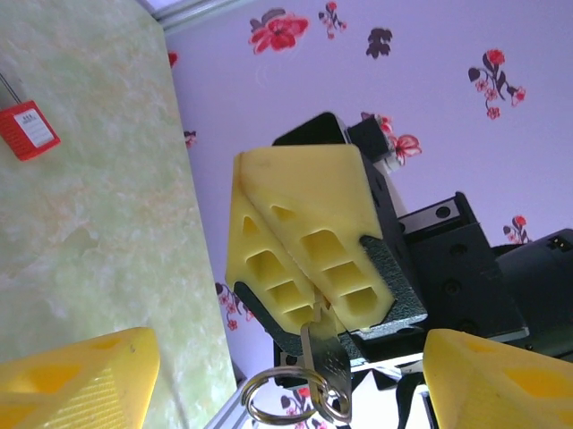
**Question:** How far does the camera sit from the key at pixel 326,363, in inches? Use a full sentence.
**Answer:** From the lens, the key at pixel 326,363 is about 3.7 inches away.

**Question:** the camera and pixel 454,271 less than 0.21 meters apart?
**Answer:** Yes.

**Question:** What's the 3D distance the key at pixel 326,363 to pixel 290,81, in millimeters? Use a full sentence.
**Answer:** From the key at pixel 326,363 to pixel 290,81 it is 647 millimeters.

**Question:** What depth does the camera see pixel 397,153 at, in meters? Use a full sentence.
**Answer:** Along the camera's viewing axis, pixel 397,153 is 0.625 meters out.

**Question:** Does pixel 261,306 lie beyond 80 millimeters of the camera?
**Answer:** Yes.

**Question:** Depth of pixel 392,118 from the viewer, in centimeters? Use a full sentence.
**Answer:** Pixel 392,118 appears at a camera distance of 62.8 centimeters.

